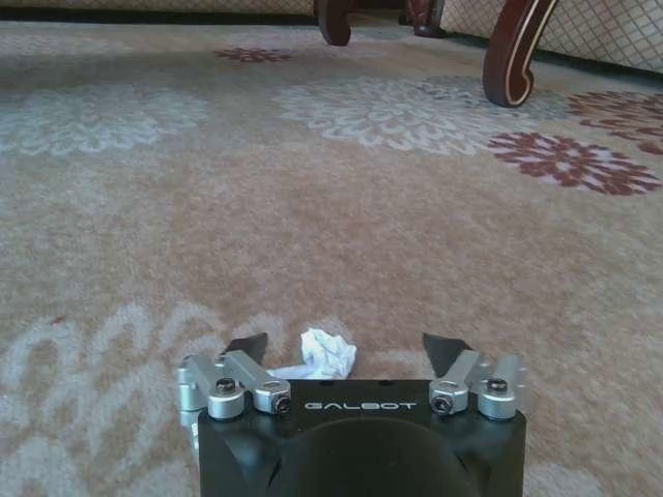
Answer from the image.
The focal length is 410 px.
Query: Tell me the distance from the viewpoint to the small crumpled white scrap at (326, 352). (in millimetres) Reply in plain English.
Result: The camera is separated from the small crumpled white scrap at (326, 352) by 227 mm.
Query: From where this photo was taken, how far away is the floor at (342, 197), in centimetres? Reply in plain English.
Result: The floor at (342, 197) lies at roughly 41.2 cm from the camera.
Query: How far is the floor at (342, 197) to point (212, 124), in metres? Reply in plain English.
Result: In the real scene, the floor at (342, 197) and point (212, 124) are separated by 0.261 m, point to point.
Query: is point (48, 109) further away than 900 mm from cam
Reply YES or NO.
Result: NO.
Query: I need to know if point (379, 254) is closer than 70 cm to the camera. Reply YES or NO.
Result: YES.
